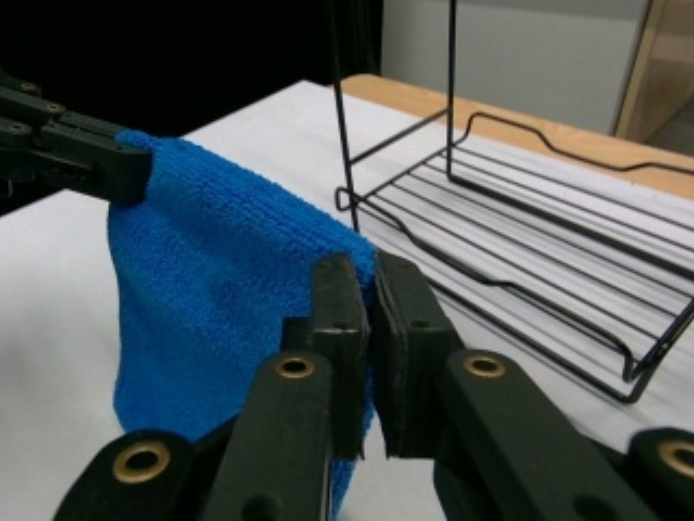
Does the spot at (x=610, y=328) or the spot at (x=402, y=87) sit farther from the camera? the spot at (x=402, y=87)
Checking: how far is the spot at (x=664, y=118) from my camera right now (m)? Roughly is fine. about 1.58 metres
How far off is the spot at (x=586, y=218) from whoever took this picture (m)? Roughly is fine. about 0.34 metres
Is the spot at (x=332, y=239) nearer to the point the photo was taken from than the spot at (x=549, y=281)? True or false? true
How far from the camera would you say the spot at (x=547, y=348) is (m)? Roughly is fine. about 0.27 metres
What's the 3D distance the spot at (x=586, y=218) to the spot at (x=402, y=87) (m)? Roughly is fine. about 0.34 metres
